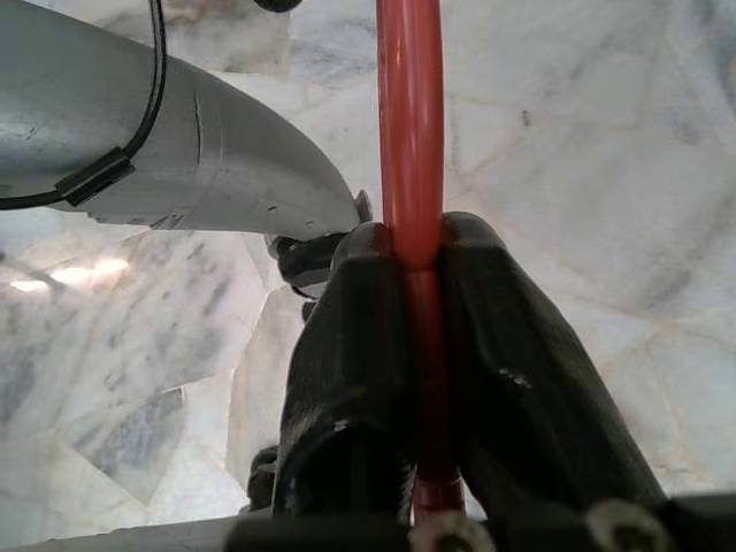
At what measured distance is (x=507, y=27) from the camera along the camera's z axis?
877mm

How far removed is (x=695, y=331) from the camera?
0.68 m

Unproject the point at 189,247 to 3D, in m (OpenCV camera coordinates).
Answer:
(-0.340, -0.043, 0.882)

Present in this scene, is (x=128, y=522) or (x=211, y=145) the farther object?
(x=128, y=522)

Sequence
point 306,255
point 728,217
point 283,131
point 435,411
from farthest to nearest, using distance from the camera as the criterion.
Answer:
point 728,217 → point 306,255 → point 283,131 → point 435,411

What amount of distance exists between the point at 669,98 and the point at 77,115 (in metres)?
0.92

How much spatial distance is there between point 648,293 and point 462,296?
2.496 feet

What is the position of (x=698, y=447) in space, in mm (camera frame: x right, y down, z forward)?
(463, 248, 646)

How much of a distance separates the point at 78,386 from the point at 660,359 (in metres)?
1.00

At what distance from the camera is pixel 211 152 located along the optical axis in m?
0.24

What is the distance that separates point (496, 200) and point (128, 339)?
2.345ft

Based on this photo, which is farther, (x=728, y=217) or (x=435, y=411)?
(x=728, y=217)

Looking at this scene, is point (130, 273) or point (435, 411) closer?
point (435, 411)

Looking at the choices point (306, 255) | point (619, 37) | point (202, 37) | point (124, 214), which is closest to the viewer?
point (124, 214)

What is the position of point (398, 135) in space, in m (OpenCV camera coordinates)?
(0.005, -0.021, 0.073)

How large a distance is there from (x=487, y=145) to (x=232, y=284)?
51.7 cm

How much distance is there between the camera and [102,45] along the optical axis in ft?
0.67

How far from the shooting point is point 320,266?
366mm

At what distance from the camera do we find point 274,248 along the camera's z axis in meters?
0.38

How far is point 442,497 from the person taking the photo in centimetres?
7.5

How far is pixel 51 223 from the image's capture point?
993mm

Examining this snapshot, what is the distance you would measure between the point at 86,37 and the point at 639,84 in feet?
2.92

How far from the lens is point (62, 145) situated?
191mm
